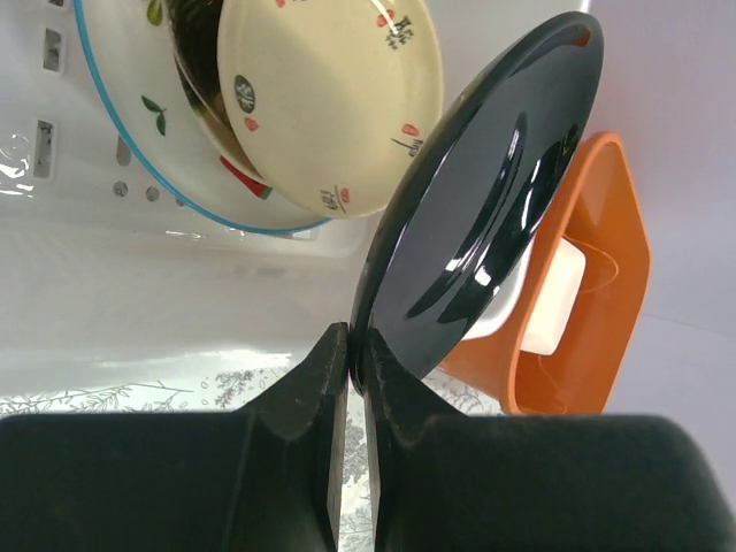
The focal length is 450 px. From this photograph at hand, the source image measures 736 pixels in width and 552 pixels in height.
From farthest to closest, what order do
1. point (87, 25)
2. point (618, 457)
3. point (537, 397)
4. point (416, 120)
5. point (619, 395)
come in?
point (619, 395), point (537, 397), point (416, 120), point (87, 25), point (618, 457)

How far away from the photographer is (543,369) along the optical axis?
67.8cm

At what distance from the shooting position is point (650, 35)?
1.156 ft

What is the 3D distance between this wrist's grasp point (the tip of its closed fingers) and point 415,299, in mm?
41

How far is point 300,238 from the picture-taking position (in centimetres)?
36.2

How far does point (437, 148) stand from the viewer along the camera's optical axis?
0.109m

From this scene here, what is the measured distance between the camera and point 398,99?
293mm

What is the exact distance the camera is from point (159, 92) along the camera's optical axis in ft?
0.698

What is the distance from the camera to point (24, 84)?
0.216 m

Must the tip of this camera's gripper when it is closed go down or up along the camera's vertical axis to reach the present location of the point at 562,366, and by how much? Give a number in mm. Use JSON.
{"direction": "down", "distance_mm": 111}

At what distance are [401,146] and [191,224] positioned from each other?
147 millimetres

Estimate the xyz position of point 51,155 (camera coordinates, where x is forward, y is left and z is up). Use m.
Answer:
(0.230, 0.159, 0.064)

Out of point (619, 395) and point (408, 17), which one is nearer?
point (408, 17)

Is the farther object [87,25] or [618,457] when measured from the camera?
[87,25]

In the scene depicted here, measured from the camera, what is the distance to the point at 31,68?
0.217 meters

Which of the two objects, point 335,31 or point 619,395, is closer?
point 335,31

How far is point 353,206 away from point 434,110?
8.8cm

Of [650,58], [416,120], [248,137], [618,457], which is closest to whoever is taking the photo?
[618,457]

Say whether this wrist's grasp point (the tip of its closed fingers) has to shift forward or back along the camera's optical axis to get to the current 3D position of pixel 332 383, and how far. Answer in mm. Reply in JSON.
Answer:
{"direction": "back", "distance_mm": 49}

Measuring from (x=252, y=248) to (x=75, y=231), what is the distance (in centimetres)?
11.8

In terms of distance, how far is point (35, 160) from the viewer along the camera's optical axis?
22.6 centimetres

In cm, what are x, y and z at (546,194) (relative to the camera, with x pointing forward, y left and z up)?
(20.9, -8.7, 4.0)

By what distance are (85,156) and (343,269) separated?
20.5 cm

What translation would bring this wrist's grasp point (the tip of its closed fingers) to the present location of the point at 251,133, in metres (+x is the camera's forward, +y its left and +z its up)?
(0.078, 0.053, 0.092)

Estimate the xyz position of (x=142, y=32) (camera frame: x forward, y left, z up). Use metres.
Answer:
(0.201, 0.098, 0.112)

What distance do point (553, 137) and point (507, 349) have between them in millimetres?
208

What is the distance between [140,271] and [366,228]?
20.6cm
